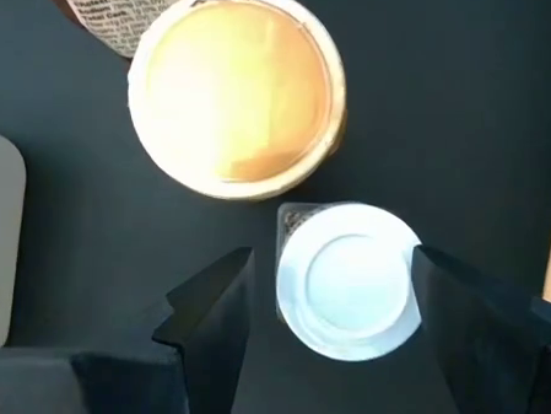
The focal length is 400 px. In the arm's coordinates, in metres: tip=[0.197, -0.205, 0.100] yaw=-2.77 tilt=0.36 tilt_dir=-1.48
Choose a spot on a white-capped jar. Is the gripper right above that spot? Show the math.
White-capped jar: at (349, 280)
Where the gripper would land: (327, 265)
Gap right in the picture ≈ 0.006 m
Gap up in the picture ≈ -0.003 m
Picture right, in the arm's axes = (cos(yaw), sin(yaw)) = (cos(-2.77), sin(-2.77)) = (-0.932, -0.363)
Picture up, in the arm's axes = (-sin(yaw), cos(yaw)) = (0.363, -0.932)
Move = gap right * picture right + gap up * picture up = 0.006 * (-0.932, -0.363) + (-0.003) * (0.363, -0.932) = (-0.007, 0.001) m
Goal = tip + move = (0.197, -0.205) + (-0.007, 0.001) = (0.190, -0.204) m
Length of the move = sqrt((-0.007)^2 + 0.001^2) = 0.007 m
Lined up (within 0.02 m)? 0.007 < 0.02, so yes
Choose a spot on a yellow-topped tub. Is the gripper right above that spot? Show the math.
Yellow-topped tub: at (237, 89)
Where the gripper would land: (327, 265)
Gap right in the picture ≈ -0.025 m
Gap up in the picture ≈ 0.049 m
Picture right, in the arm's axes = (cos(yaw), sin(yaw)) = (cos(-2.77), sin(-2.77)) = (-0.932, -0.363)
Picture up, in the arm's axes = (-sin(yaw), cos(yaw)) = (0.363, -0.932)
Move = gap right * picture right + gap up * picture up = -0.025 * (-0.932, -0.363) + 0.049 * (0.363, -0.932) = (0.041, -0.037) m
Goal = tip + move = (0.197, -0.205) + (0.041, -0.037) = (0.238, -0.242) m
Length of the move = sqrt(0.041^2 + (-0.037)^2) = 0.055 m
Lined up (within 0.02 m)? 0.055 >= 0.02, so no
